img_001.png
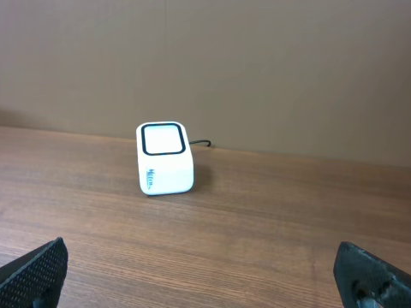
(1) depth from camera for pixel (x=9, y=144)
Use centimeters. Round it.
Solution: approx. 64 cm
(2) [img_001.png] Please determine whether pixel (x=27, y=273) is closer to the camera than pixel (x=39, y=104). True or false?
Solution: true
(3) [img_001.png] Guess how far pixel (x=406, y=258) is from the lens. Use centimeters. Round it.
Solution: approx. 36 cm
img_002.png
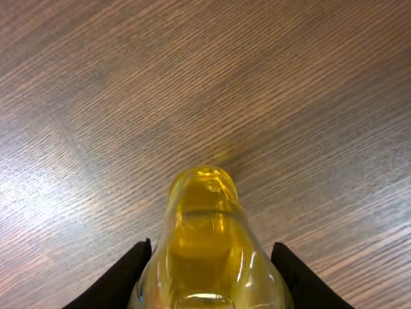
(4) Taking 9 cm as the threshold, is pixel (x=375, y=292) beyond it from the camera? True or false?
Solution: true
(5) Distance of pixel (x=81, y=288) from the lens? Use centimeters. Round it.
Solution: approx. 24 cm
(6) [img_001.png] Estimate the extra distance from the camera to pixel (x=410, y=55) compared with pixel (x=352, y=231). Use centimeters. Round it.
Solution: approx. 11 cm
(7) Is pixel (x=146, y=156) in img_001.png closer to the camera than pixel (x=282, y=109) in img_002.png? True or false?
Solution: false
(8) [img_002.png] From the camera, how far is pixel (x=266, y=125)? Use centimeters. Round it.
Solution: approx. 21 cm
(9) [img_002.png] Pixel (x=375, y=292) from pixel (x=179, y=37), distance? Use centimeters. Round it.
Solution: approx. 26 cm
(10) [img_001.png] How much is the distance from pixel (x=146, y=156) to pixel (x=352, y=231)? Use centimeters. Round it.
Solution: approx. 33 cm
